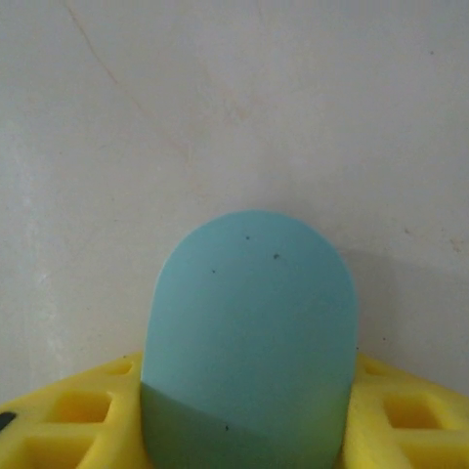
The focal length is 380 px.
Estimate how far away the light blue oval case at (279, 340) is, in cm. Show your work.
True size ≈ 4.0 cm
Edge pixels: (147, 340), (355, 340)
Size in pixels = 355 - 147 = 208 px
Depth = focal length × true size / size in pixels = 380 × 4.0 / 208 = 7.3 cm
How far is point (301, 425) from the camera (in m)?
0.07
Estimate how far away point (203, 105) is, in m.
0.10
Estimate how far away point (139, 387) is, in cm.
7.2
